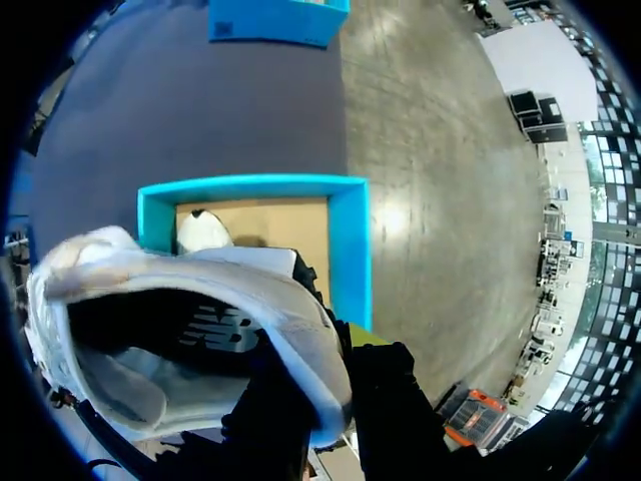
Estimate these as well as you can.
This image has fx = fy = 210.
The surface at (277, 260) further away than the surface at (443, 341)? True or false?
false

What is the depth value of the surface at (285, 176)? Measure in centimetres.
23cm

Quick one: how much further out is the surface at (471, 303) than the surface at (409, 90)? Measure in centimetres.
68cm

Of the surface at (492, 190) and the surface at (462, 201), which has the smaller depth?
the surface at (462, 201)

